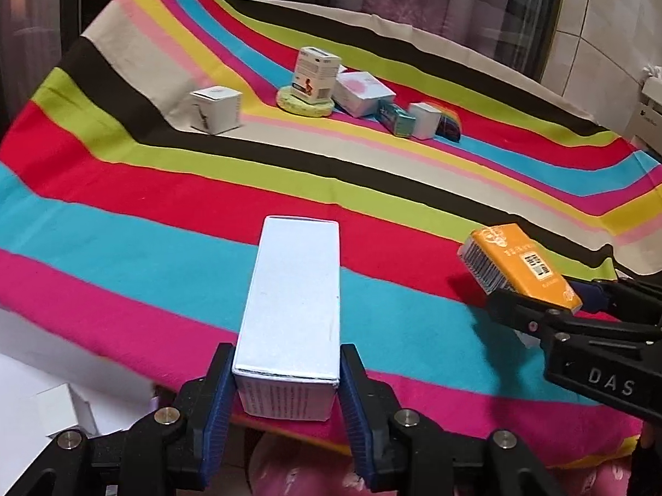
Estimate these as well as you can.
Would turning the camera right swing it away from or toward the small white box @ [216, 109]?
away from

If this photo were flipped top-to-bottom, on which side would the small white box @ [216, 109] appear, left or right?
left

